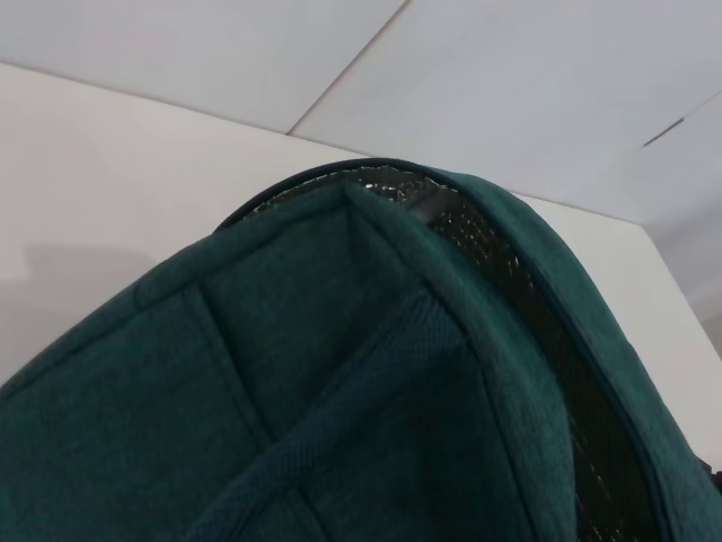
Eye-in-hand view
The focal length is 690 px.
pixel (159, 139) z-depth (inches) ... 16
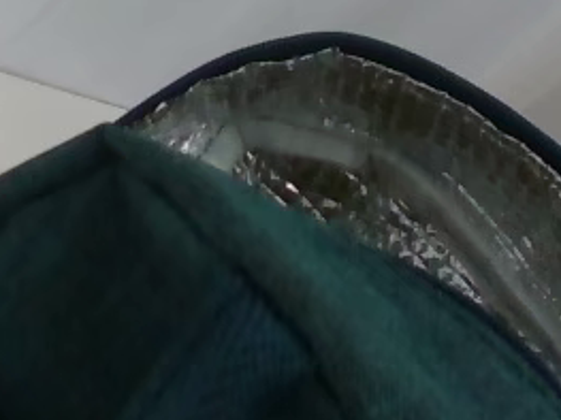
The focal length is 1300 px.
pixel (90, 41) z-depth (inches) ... 29
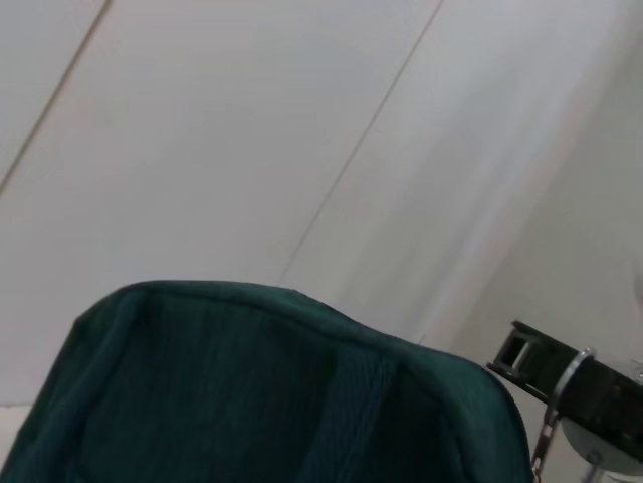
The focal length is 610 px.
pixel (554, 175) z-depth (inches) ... 68
